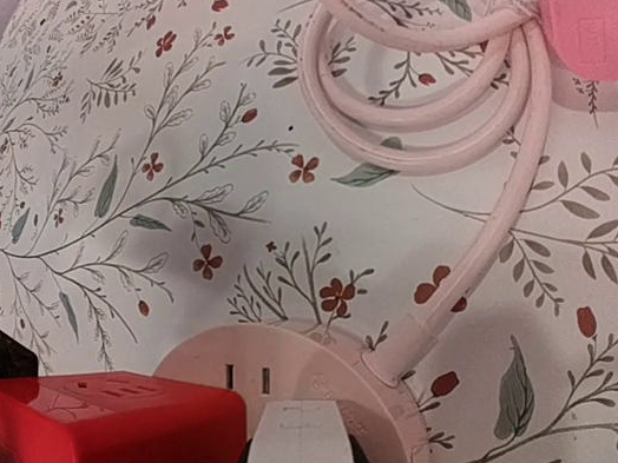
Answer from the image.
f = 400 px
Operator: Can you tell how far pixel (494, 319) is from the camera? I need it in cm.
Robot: Approx. 11.3cm
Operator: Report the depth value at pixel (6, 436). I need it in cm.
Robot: Approx. 6.8cm
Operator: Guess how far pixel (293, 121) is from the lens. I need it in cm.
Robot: Approx. 15.8cm
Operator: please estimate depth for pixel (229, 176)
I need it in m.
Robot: Approx. 0.165m
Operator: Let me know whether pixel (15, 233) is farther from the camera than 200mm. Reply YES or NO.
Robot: YES
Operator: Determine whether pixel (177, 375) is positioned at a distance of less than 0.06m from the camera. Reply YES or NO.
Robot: NO
